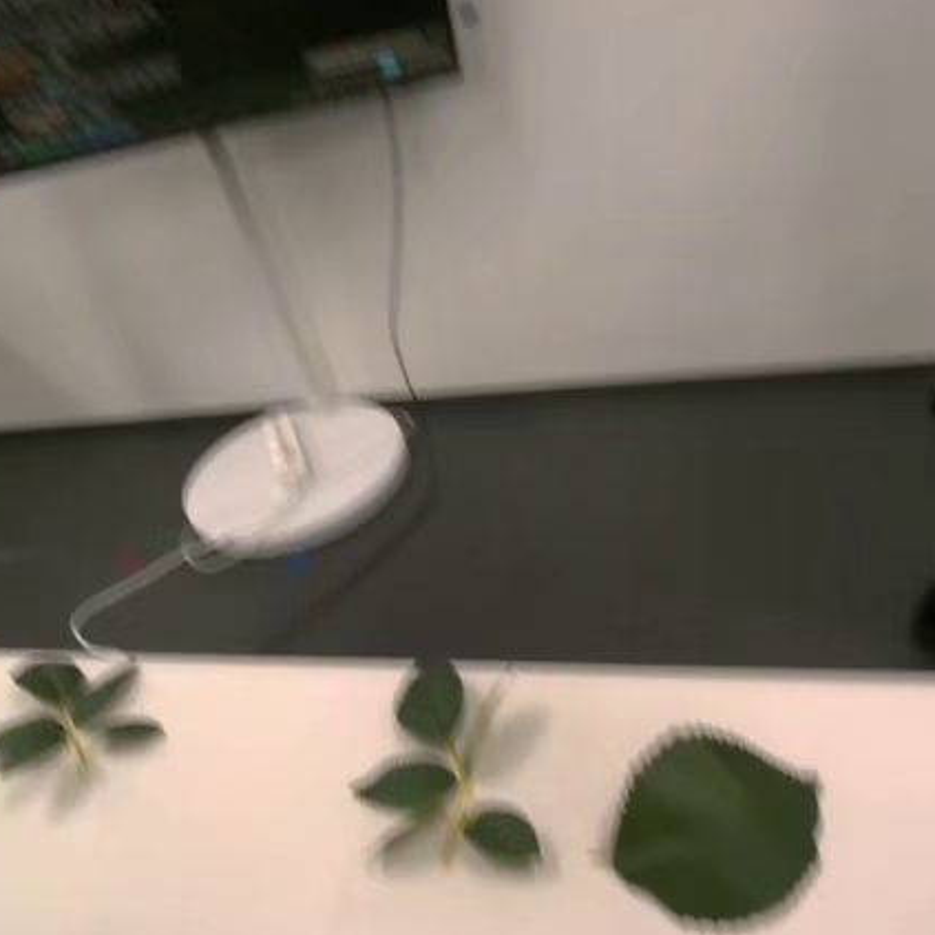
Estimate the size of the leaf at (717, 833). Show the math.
Physical span ≈ 8.4 cm
Edge pixels: (631, 789), (802, 877)
Apparent span = √((802 − 631)² + (877 − 789)²) = 192 px
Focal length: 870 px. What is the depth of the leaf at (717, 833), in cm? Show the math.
Distance = focal length × physical span / apparent span = 870 × 8.4 / 192 = 38.1 cm
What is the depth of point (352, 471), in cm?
199.0
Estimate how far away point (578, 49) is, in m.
1.541
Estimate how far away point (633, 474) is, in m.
1.855
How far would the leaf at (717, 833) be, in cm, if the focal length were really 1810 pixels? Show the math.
Distance = focal length × physical span / apparent span = 1810 × 8.4 / 192 = 79.2 cm
